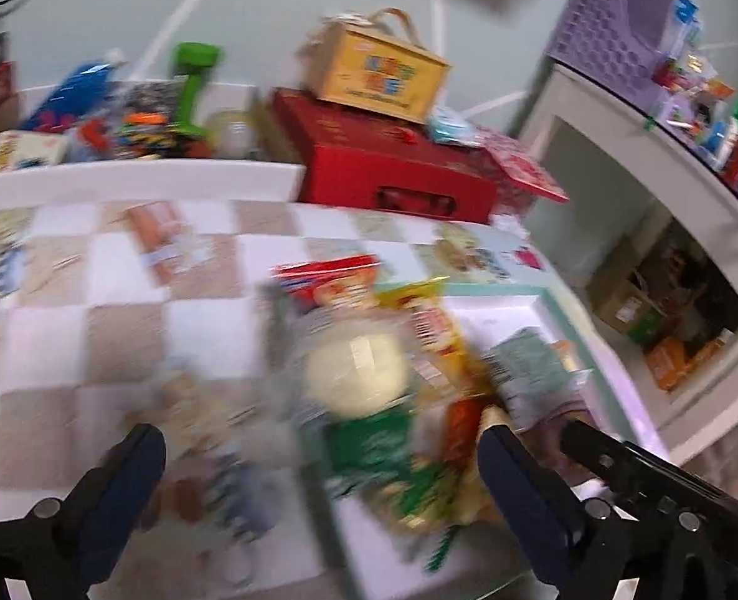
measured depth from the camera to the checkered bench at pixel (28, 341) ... 174 millimeters
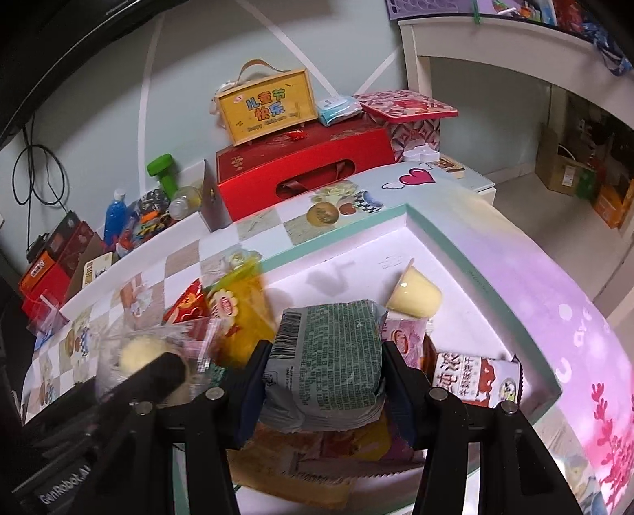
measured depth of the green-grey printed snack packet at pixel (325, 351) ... 95 millimeters
